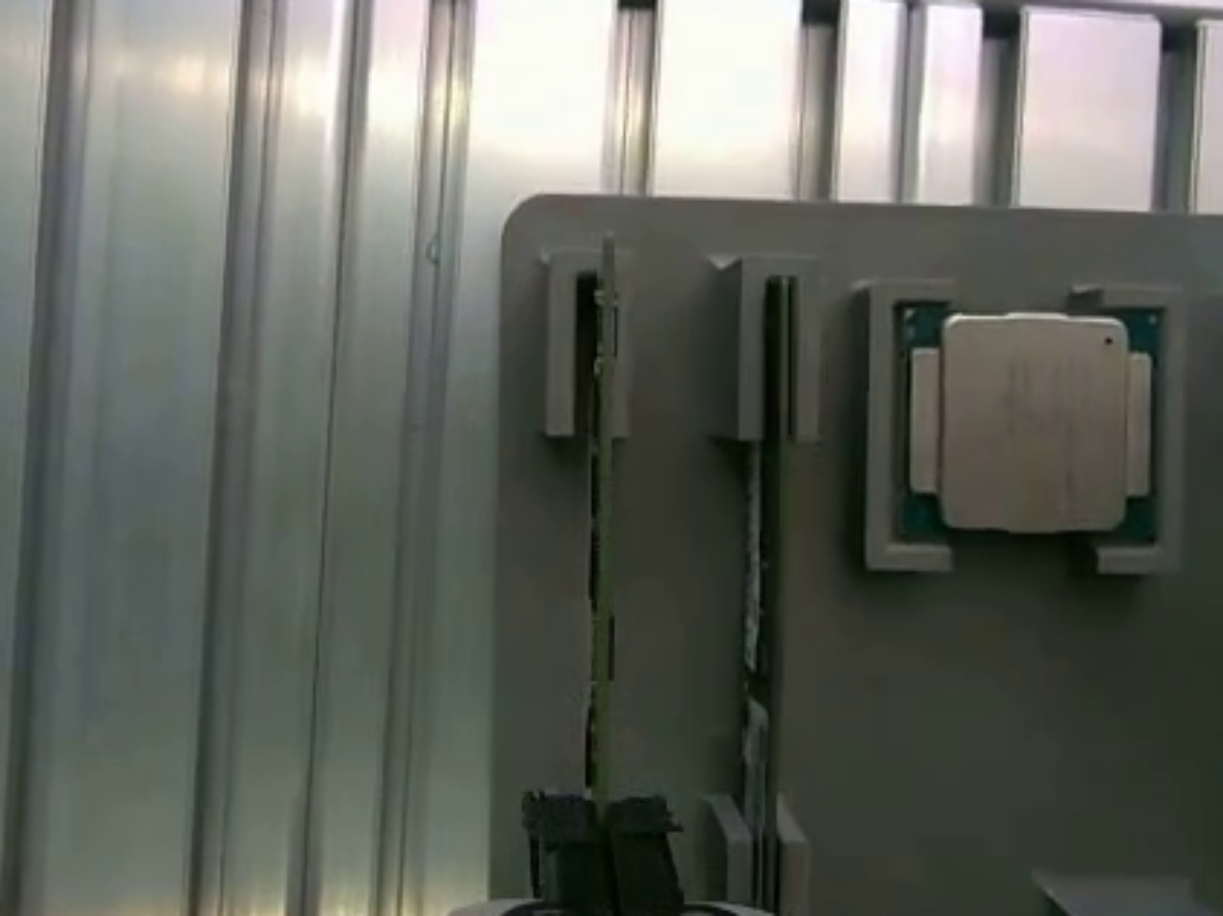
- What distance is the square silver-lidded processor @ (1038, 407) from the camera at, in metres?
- 0.225m
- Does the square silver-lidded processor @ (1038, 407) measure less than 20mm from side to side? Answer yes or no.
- No
